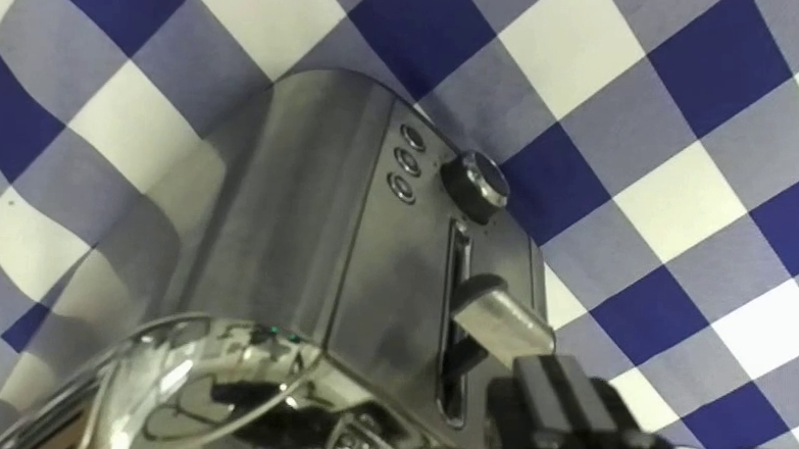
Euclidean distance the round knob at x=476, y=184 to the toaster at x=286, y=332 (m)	0.119
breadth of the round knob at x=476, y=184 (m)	0.024
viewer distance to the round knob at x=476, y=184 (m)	0.264
